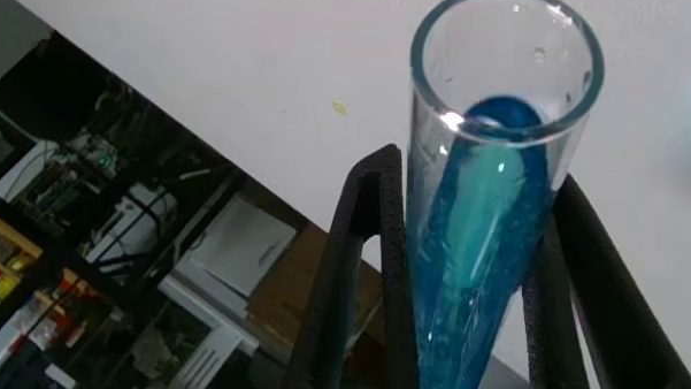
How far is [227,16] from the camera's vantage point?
1.074 feet

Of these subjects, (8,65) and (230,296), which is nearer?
(8,65)

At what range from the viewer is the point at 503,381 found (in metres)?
2.430

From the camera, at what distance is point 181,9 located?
35.0cm

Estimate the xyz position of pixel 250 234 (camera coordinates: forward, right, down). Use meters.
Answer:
(2.838, -0.354, 0.150)

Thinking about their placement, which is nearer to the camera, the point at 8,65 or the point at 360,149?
the point at 360,149

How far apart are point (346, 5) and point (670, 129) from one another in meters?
0.119

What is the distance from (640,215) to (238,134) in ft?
0.797

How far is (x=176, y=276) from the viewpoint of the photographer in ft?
9.135

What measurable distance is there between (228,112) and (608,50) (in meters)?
0.249

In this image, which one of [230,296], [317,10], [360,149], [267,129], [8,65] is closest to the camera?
[317,10]

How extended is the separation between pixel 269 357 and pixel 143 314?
0.497 metres

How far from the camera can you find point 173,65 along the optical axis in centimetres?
40.7

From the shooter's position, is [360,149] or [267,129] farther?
[267,129]

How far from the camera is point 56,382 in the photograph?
8.122 feet

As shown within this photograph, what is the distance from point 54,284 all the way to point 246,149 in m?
1.029

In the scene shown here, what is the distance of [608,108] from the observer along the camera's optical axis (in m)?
0.223

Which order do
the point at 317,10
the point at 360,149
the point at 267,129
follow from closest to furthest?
the point at 317,10, the point at 360,149, the point at 267,129

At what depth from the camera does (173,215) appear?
107.76 inches

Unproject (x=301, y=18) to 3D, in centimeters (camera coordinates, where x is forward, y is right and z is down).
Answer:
(29.2, -1.6, -6.8)

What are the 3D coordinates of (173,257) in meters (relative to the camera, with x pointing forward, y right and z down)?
(2.413, -0.545, 0.200)

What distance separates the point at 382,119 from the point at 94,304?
1964 millimetres

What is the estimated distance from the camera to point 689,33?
0.183m
